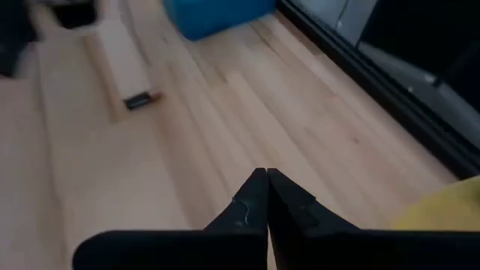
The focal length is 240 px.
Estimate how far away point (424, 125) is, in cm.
28.3
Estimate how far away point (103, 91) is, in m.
0.330
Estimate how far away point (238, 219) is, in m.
0.061
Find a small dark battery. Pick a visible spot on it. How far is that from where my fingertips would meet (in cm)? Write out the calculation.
Where the fingertips would meet: at (266, 178), depth ≈ 10.9 cm
Small dark battery: at (138, 100), depth ≈ 30.9 cm
Forward = object depth − fingertip depth = 30.9 − 10.9 = 20.0 cm
Right of the fingertips ≈ -14.3 cm
Down from the fingertips ≈ -6.4 cm
Distance = √(forward² + right² + down²) = √(20.0² + (-14.3)² + (-6.4)²) = 25.4 cm
